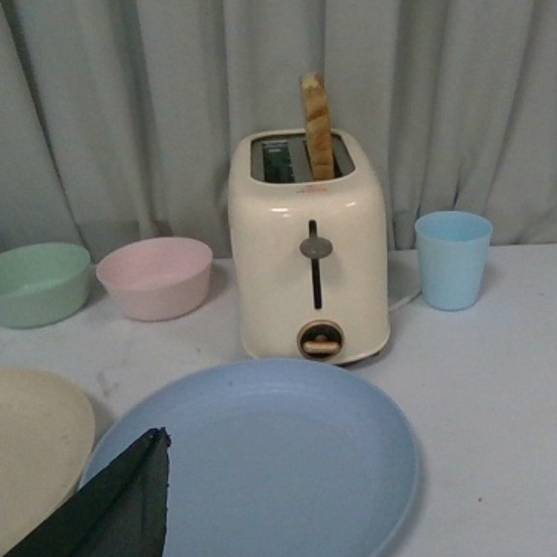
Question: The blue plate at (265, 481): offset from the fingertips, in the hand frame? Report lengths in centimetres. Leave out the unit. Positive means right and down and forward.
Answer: [-6.4, 26.0, 23.1]

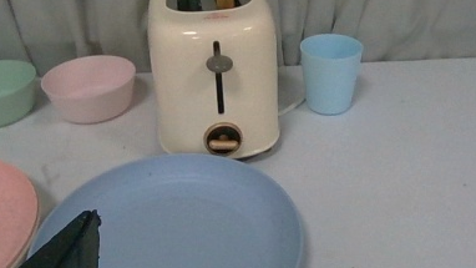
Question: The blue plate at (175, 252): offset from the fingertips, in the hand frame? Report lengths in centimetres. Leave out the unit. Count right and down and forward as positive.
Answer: [-6.8, 26.2, 23.4]

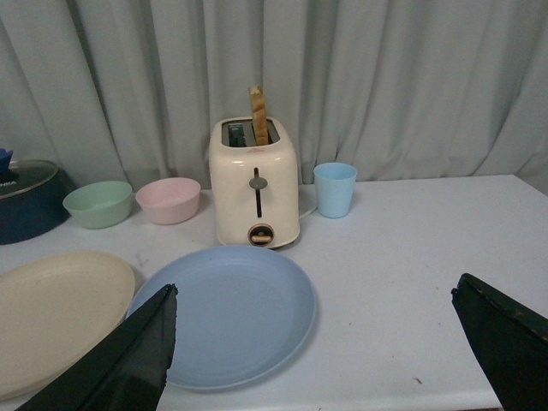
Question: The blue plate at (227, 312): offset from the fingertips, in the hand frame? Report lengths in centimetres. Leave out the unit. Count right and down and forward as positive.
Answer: [-6.9, 26.1, 23.3]

